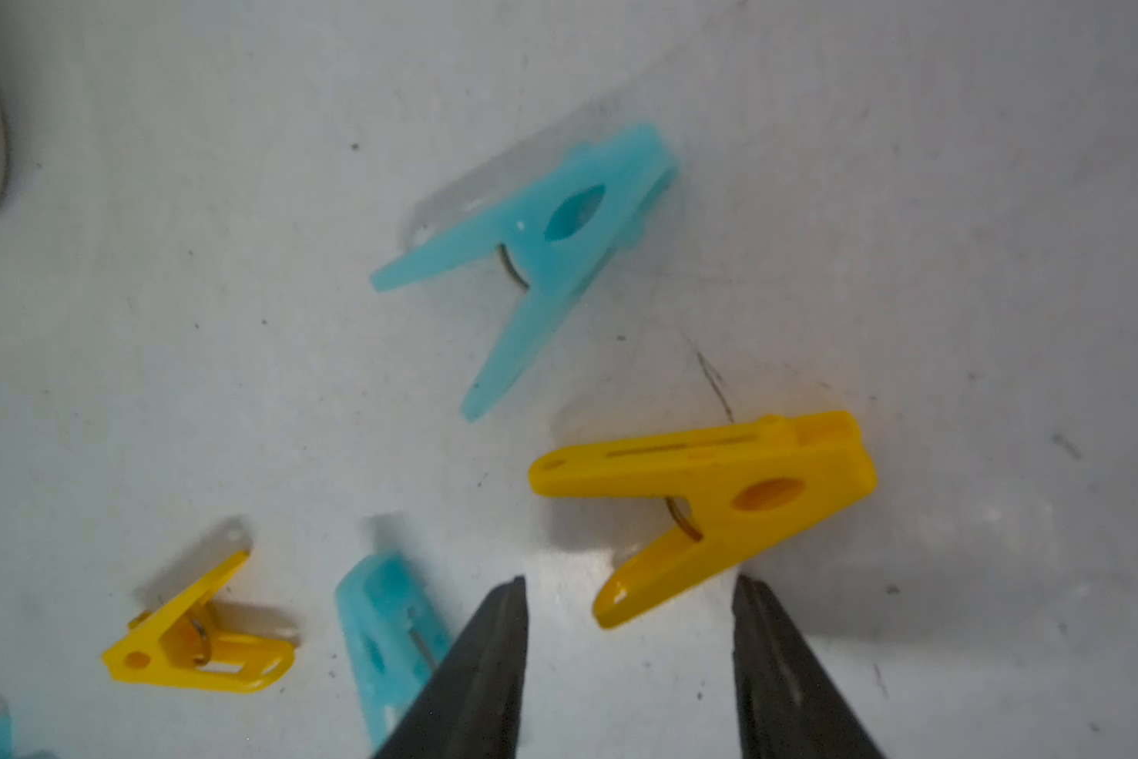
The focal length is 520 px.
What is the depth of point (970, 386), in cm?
7.9
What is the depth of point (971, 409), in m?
0.079
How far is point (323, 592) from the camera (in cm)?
12.5
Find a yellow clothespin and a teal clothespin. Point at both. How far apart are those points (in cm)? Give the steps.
Yellow clothespin: at (174, 649), depth: about 12.9 cm
Teal clothespin: at (575, 216), depth: about 8.1 cm
Difference across the image: about 14.0 cm
Depth difference = 12.9 - 8.1 = 4.8 cm
Straight-line distance = sqrt(difference across the image^2 + depth difference^2) = sqrt(14.0^2 + 4.8^2) = 14.8 cm
